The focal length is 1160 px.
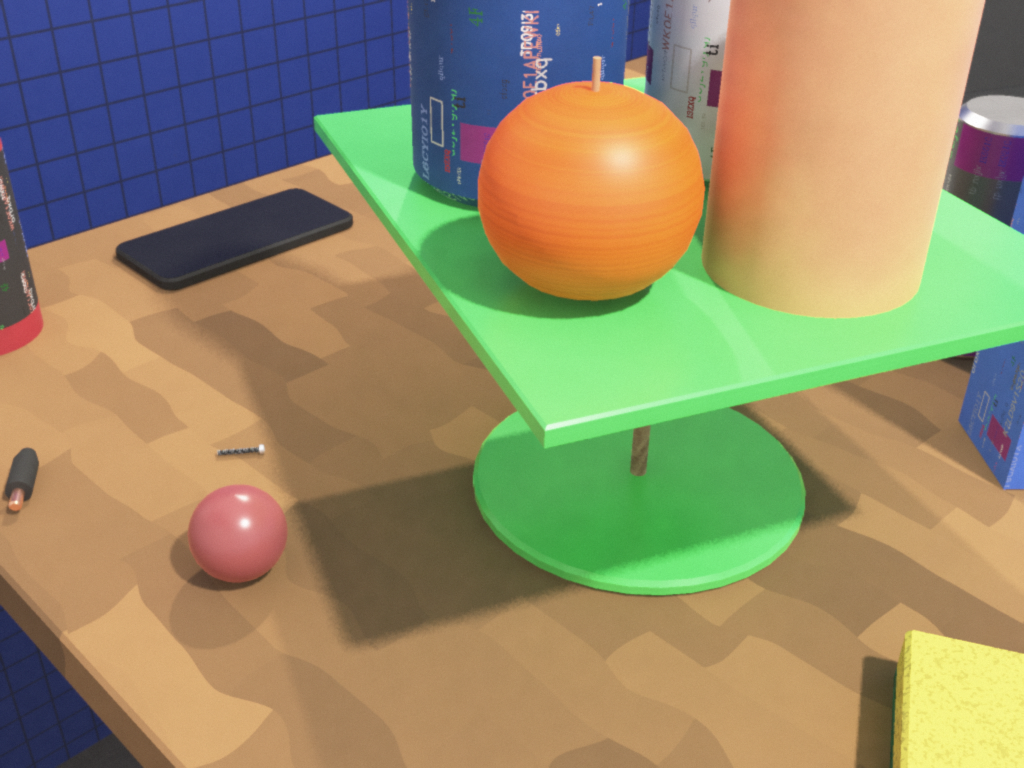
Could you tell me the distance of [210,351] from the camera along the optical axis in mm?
633

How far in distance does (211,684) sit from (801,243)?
26.5 centimetres

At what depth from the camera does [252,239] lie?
73.3 cm

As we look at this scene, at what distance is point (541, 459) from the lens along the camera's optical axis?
1.770ft

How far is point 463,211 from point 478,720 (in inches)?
7.44

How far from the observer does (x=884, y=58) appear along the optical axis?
0.329 m

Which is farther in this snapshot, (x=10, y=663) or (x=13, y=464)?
(x=10, y=663)

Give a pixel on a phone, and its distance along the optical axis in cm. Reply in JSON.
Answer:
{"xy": [232, 238], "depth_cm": 73.4}

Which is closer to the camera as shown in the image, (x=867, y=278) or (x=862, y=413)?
(x=867, y=278)

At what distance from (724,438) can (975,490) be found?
0.117m

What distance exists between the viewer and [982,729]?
38.6 centimetres

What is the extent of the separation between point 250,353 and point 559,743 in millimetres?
309

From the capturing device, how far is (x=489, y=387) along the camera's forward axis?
606 mm

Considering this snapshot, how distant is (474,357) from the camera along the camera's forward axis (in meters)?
0.631

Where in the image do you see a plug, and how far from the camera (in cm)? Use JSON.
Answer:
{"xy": [22, 478], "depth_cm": 51.7}

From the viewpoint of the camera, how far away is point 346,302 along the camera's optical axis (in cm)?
68.2

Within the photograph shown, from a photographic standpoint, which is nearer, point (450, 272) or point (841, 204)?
point (841, 204)

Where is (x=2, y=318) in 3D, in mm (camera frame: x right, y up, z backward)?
(-272, 35, -618)

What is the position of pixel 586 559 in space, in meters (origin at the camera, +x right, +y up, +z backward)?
(0.031, -0.073, -0.481)
